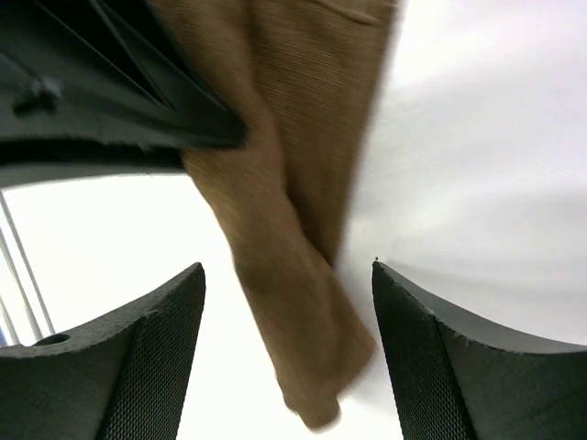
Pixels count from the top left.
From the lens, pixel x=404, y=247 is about 16.0 centimeters away.
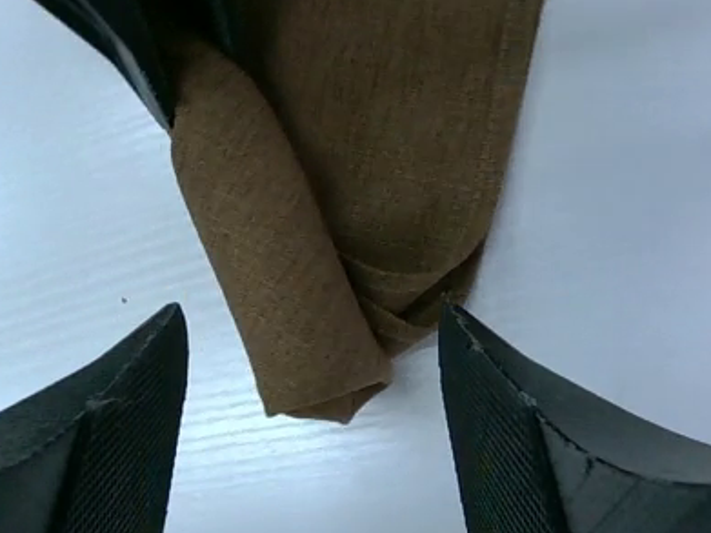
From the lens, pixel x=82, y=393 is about 10.3 centimeters away.
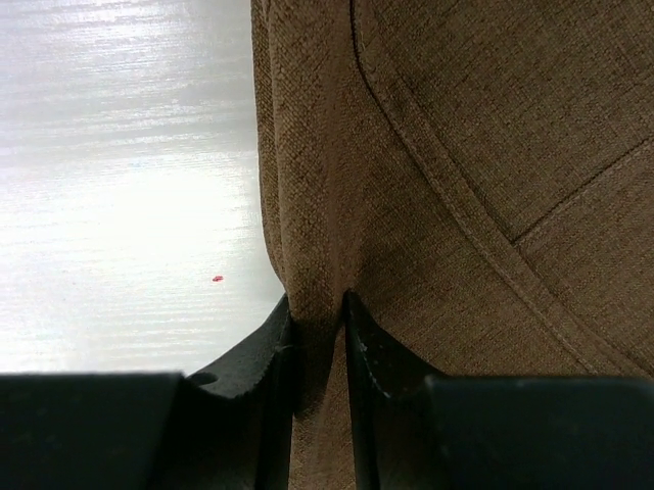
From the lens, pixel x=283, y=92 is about 10.2 centimeters away.
